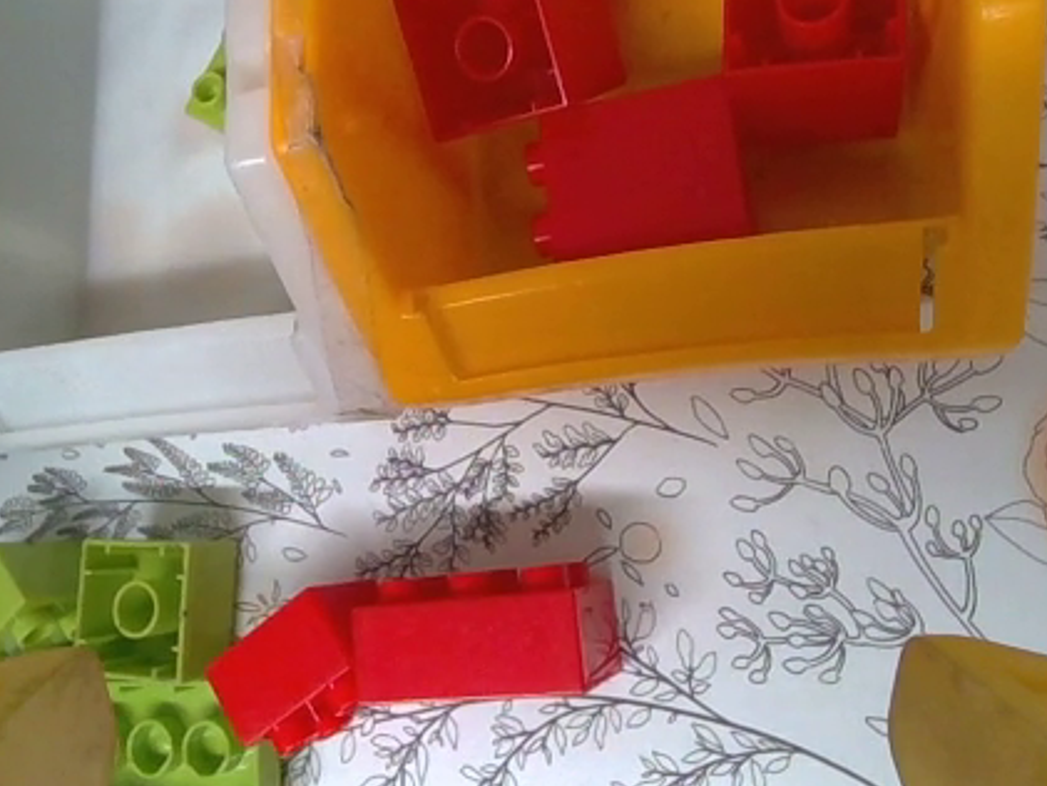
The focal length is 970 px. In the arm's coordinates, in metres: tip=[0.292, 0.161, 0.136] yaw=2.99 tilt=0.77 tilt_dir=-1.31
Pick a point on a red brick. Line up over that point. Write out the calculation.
Red brick: at (483, 638)
Going straight down, the gripper lands at: (708, 619)
Gap right in the picture ≈ -0.038 m
Gap up in the picture ≈ -0.002 m
Picture right, in the arm's axes = (cos(yaw), sin(yaw)) = (cos(2.99), sin(2.99)) = (-0.989, 0.151)
Picture up, in the arm's axes = (-sin(yaw), cos(yaw)) = (-0.151, -0.989)
Move = gap right × picture right + gap up × picture up = -0.038 × (-0.989, 0.151) + (-0.002) × (-0.151, -0.989) = (0.038, -0.004) m
Target = tip + move = (0.292, 0.161) + (0.038, -0.004) = (0.330, 0.157) m
Distance to move = √(0.038² + (-0.004)²) = 0.038 m
Lined up before the move (within 0.02 m)? 0.038 ≥ 0.02, so no
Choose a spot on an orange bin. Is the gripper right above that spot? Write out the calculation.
Orange bin: at (682, 307)
Going straight down, the gripper lands at: (708, 619)
Gap right in the picture ≈ 0.006 m (as if seen from straight overhead; perspective puts the point's pixel left of the landing spot)
Gap up in the picture ≈ 0.056 m
Picture right, in the arm's axes = (cos(yaw), sin(yaw)) = (cos(2.99), sin(2.99)) = (-0.989, 0.151)
Picture up, in the arm's axes = (-sin(yaw), cos(yaw)) = (-0.151, -0.989)
Move = gap right × picture right + gap up × picture up = 0.006 × (-0.989, 0.151) + 0.056 × (-0.151, -0.989) = (-0.014, -0.054) m
Target = tip + move = (0.292, 0.161) + (-0.014, -0.054) = (0.278, 0.107) m
Distance to move = √((-0.014)² + (-0.054)²) = 0.056 m
Lined up (within 0.02 m)? 0.056 ≥ 0.02, so no
